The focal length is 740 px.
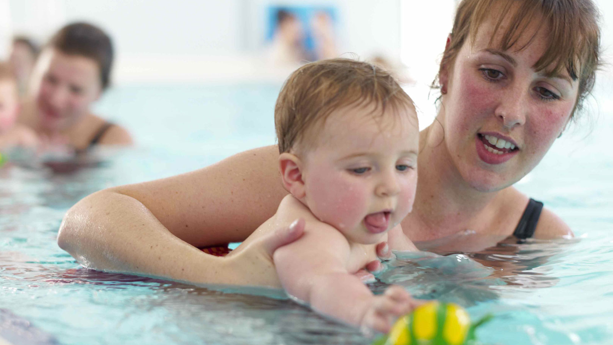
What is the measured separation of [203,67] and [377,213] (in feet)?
53.2

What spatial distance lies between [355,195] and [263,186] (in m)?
0.65

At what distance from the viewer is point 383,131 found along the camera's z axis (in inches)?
67.7

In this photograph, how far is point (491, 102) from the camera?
7.28 ft

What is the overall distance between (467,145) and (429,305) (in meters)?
1.09

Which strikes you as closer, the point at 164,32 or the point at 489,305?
the point at 489,305

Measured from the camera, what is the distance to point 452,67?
240 centimetres

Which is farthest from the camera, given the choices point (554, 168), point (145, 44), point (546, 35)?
point (145, 44)

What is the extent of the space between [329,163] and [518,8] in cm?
88

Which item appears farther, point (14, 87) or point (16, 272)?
point (14, 87)

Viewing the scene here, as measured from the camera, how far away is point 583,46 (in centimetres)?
221

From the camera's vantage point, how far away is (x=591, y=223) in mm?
3201

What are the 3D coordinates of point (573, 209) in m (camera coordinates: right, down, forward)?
(1.34, 0.18, 3.69)

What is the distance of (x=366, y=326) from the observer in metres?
1.43

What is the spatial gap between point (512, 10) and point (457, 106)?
0.33 m

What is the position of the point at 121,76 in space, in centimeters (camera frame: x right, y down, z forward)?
(-390, -201, 1571)

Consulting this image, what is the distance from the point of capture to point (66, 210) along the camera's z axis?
139 inches

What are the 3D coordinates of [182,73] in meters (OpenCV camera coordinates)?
(-2.82, -2.25, 16.93)

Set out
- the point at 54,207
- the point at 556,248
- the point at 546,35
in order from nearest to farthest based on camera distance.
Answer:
the point at 546,35 → the point at 556,248 → the point at 54,207

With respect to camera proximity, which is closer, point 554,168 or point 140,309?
point 140,309

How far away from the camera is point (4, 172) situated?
15.9 ft

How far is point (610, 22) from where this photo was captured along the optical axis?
1717 cm

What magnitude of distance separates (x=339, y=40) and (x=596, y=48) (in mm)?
16704
